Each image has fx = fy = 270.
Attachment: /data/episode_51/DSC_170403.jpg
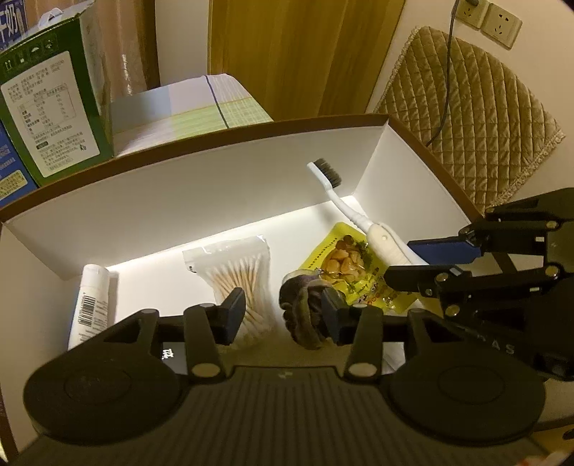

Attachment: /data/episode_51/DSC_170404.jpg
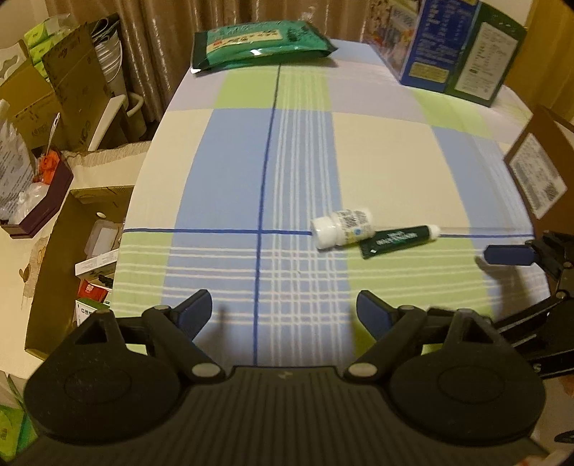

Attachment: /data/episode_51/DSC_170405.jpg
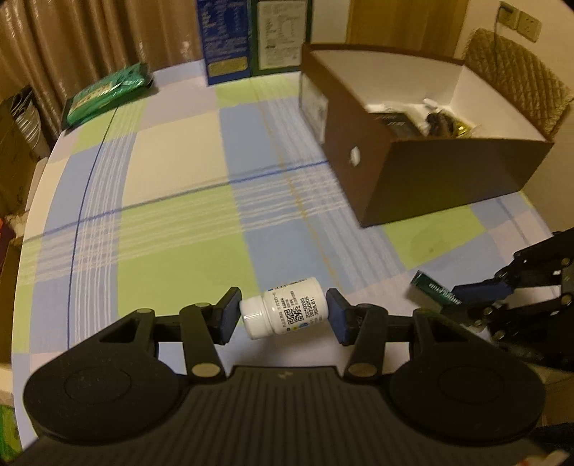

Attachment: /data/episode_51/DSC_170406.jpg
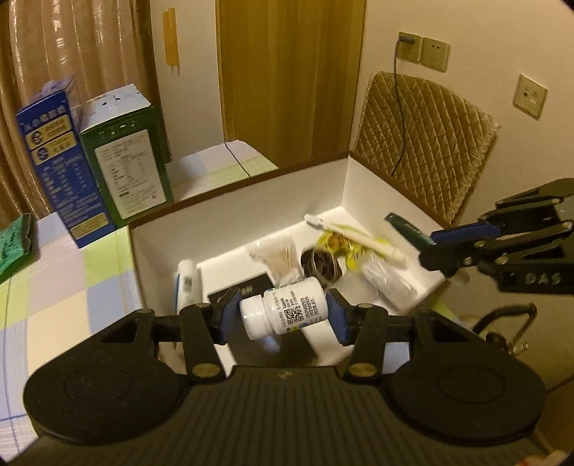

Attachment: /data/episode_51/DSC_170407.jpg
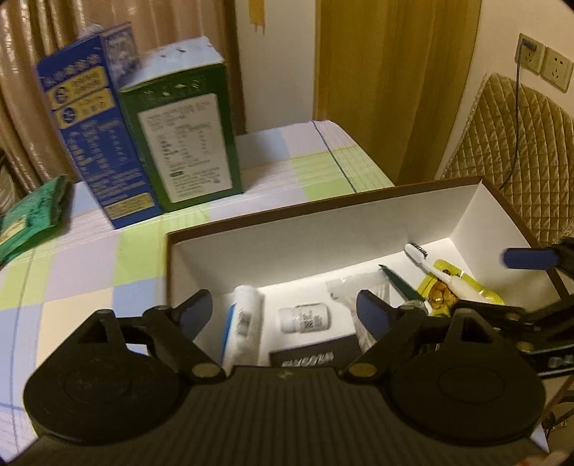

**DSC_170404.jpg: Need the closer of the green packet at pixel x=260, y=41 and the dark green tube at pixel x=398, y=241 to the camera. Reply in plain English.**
The dark green tube sits closer.

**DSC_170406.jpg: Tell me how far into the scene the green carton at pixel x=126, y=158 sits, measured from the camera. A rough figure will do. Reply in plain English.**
Roughly 36 centimetres.

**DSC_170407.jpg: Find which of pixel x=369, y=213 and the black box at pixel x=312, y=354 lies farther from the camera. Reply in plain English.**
Pixel x=369, y=213 is farther.

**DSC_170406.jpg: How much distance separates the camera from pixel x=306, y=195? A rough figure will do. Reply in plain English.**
About 41 centimetres.

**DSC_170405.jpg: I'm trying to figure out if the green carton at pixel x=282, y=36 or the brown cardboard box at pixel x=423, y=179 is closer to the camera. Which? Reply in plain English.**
Closer: the brown cardboard box

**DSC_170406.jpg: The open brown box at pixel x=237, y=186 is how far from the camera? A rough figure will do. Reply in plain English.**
Close to 34 centimetres.

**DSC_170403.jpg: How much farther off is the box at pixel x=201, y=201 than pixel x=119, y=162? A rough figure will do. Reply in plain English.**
6 centimetres.

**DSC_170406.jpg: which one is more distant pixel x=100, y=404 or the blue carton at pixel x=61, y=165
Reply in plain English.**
The blue carton at pixel x=61, y=165, by depth.

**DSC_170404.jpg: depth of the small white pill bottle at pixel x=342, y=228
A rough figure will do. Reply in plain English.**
20 centimetres from the camera.

